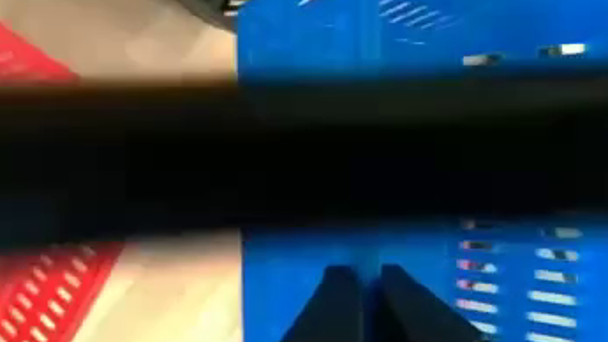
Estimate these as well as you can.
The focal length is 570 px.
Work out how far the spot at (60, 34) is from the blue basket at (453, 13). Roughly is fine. Measured in 3D, the distance from the spot at (60, 34) to the blue basket at (453, 13) is 183 millimeters.
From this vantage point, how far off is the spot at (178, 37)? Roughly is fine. The camera sees the spot at (178, 37) at a depth of 309 millimeters.
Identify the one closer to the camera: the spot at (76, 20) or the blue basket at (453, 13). Looking at the spot at (76, 20) and the blue basket at (453, 13), what sits nearer the lens is the blue basket at (453, 13).
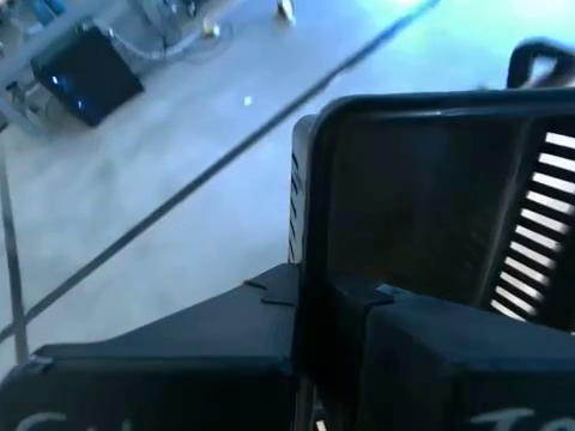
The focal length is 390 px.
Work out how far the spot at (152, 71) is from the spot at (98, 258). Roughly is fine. Measured in 3D, the distance from the spot at (152, 71) to the spot at (98, 258) is 1438 millimeters.
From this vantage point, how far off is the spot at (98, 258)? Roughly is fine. The camera sees the spot at (98, 258) at a depth of 1765 millimeters.
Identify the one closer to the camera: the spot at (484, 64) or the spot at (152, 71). Looking at the spot at (484, 64) and the spot at (152, 71), what sits nearer the lens is the spot at (484, 64).
